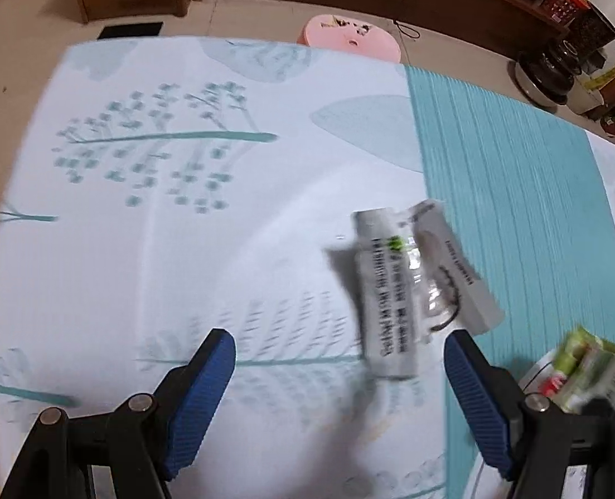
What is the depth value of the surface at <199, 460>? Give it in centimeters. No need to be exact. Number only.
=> 12
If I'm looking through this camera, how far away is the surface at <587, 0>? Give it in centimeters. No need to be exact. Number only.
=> 112
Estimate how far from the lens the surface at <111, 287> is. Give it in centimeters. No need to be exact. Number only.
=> 14
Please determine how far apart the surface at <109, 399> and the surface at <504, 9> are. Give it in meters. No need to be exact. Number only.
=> 1.98
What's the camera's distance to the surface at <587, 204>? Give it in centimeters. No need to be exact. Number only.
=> 23
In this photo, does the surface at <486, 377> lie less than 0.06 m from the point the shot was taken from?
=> no
